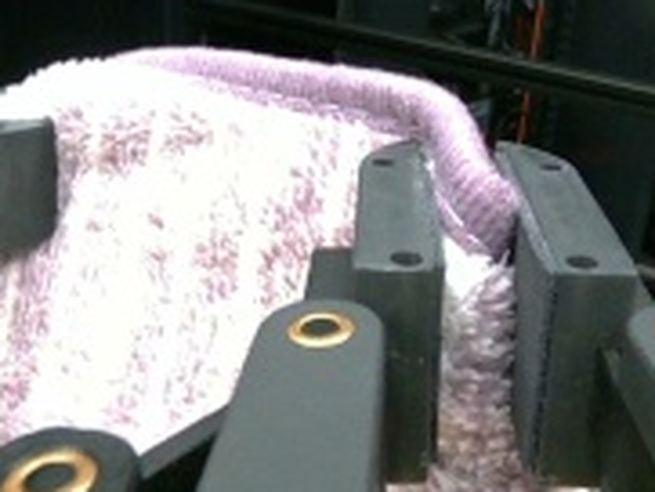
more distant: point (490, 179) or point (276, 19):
Point (276, 19)
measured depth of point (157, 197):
143 mm
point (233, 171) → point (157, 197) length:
17 mm
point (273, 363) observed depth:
68 mm
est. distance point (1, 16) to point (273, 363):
1374 mm
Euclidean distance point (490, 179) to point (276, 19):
1247 mm
